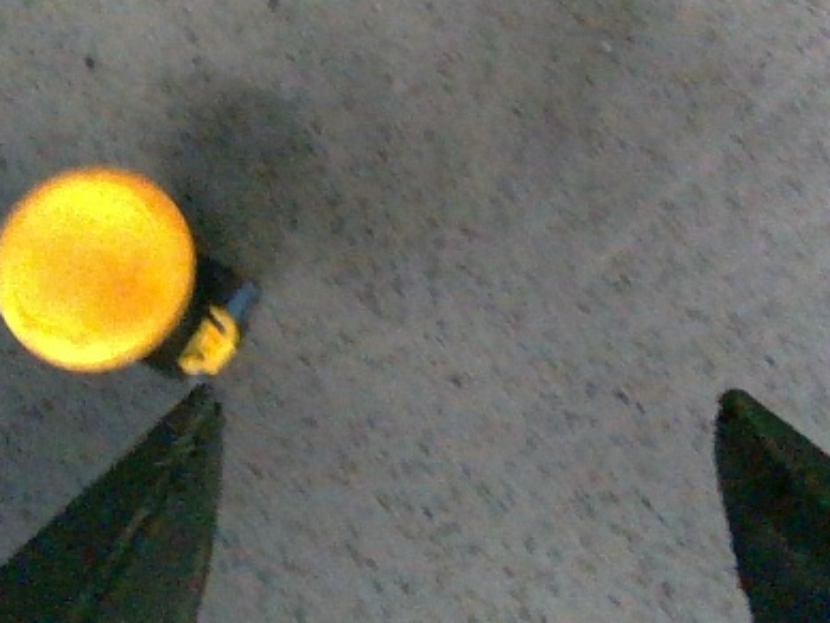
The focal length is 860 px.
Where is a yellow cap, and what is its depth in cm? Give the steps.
Position in the image: (93, 260)
Edge pixels: (93, 168), (93, 371)
Size in pixels = 371 - 168 = 203 px
Real size ≈ 3.8 cm
Distance from the camera = focal length * real size / size in pixels = 860 * 3.8 / 203 = 16.1 cm
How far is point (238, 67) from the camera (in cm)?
23.9
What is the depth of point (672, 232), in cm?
22.9
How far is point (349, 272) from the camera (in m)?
0.225
